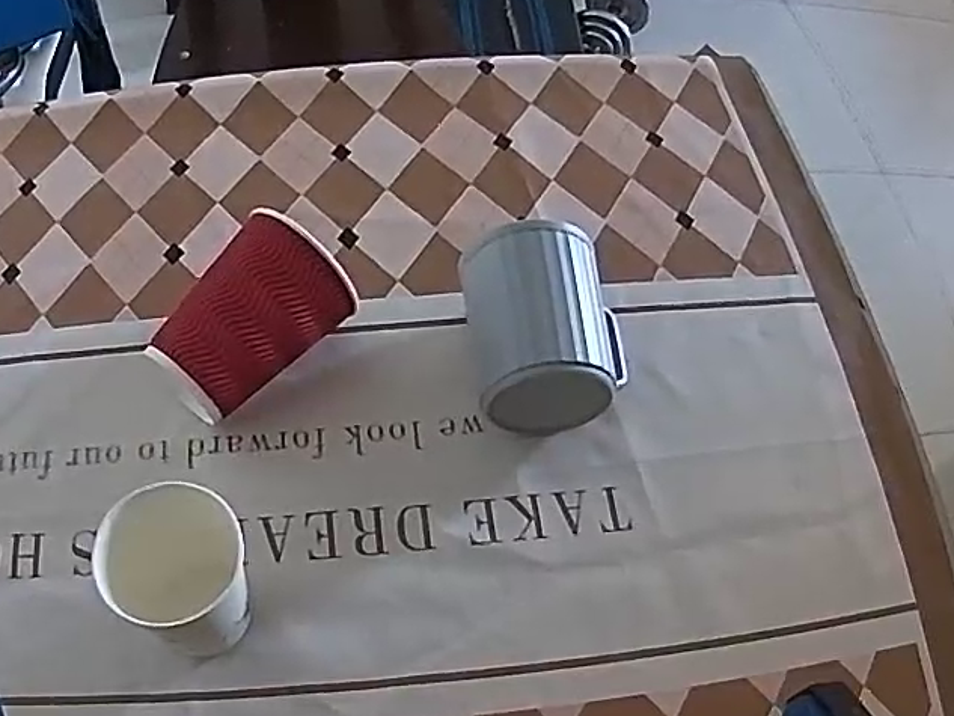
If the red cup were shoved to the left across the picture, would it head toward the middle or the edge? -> The edge
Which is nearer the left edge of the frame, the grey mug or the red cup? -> The red cup
